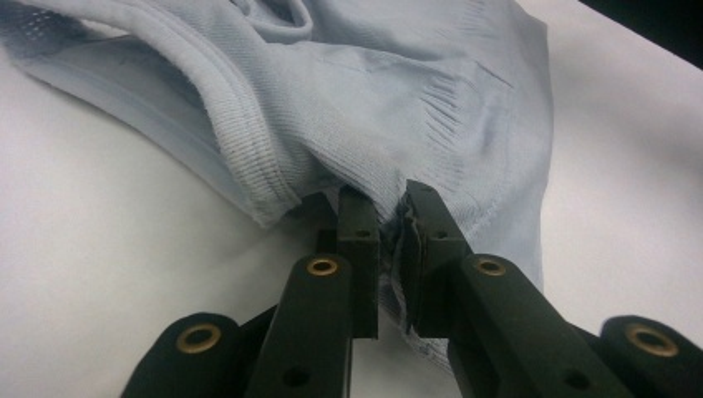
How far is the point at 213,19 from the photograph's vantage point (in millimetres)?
139

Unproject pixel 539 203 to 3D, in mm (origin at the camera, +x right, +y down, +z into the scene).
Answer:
(104, 2, 198)

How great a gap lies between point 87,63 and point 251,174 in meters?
0.116

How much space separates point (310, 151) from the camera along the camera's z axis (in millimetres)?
105

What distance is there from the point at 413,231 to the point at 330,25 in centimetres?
15.6

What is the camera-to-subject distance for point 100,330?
0.408 ft

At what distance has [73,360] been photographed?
0.388 ft

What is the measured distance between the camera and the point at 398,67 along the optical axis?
194 mm

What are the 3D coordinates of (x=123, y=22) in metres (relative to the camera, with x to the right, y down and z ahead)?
(-0.082, -0.064, 0.128)

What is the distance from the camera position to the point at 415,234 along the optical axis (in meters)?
0.086

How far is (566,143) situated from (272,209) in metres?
0.201

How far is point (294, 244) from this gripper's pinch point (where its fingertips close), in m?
0.056

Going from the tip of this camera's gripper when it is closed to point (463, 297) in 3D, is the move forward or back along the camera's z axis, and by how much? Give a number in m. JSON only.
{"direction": "back", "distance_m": 0.043}

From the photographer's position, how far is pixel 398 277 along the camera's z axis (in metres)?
0.097

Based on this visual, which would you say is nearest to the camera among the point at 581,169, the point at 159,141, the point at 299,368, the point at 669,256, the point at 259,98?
the point at 299,368

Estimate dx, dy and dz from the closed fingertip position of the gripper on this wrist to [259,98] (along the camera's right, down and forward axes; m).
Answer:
(-0.039, -0.039, 0.000)

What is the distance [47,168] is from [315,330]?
0.162 metres

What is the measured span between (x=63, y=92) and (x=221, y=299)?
0.452 feet

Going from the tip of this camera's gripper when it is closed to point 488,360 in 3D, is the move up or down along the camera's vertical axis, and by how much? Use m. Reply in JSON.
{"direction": "down", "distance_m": 0.020}

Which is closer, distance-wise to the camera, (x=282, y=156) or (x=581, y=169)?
(x=282, y=156)

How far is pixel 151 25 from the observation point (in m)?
0.123

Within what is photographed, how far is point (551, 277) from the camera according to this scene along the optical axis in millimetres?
174

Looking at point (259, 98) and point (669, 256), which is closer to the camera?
point (259, 98)

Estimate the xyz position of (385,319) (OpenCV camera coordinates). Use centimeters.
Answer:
(1.3, 4.5, 13.7)

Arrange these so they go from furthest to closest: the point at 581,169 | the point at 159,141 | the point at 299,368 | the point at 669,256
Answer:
the point at 581,169
the point at 669,256
the point at 159,141
the point at 299,368

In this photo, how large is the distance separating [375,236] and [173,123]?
127mm

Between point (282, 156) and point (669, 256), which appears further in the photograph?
point (669, 256)
